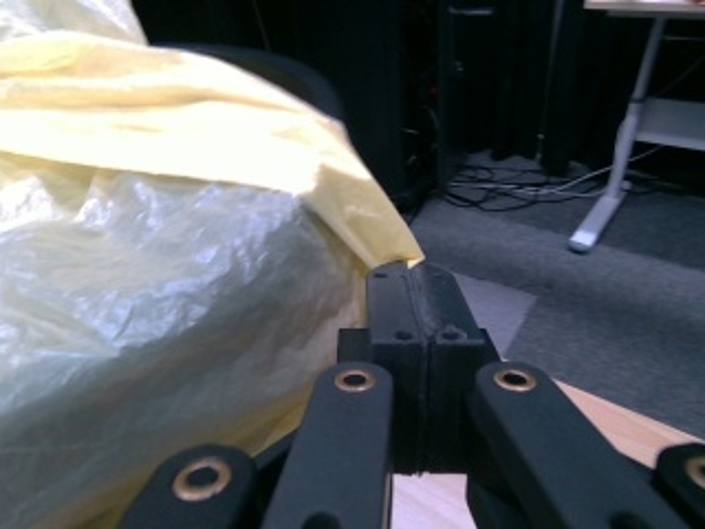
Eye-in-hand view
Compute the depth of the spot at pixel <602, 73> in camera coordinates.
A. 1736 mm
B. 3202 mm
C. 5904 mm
A
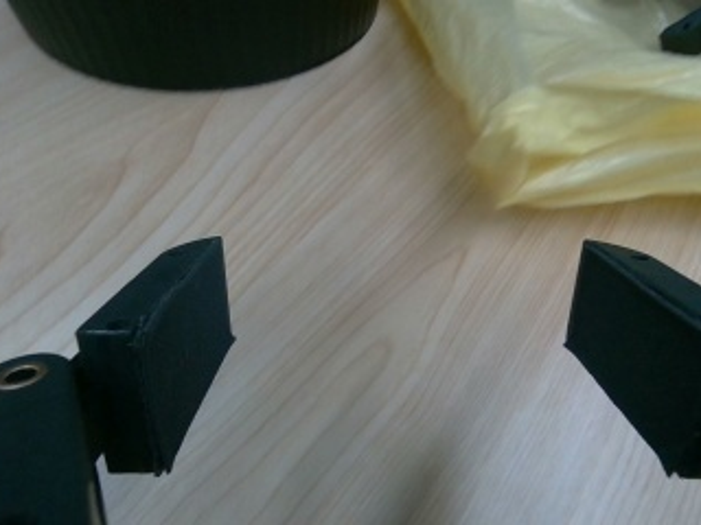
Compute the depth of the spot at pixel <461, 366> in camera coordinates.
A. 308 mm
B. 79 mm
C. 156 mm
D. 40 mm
C
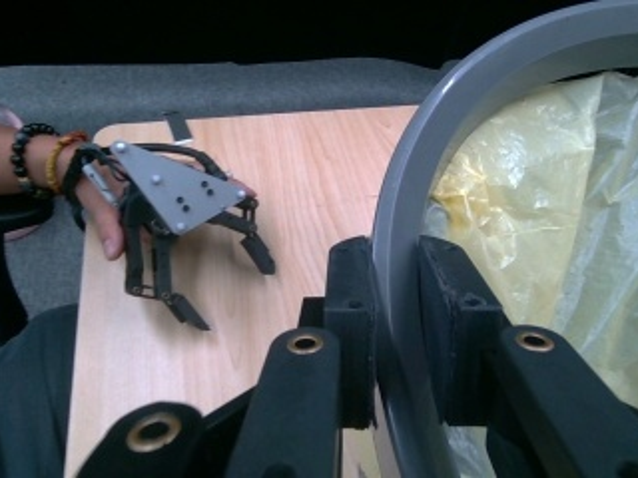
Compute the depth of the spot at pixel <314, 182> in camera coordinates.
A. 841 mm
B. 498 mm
B
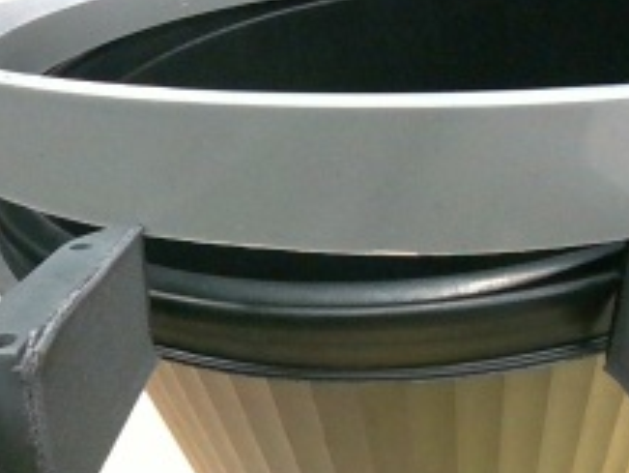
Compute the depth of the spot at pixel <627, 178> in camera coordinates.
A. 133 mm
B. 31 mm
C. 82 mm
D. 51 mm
C
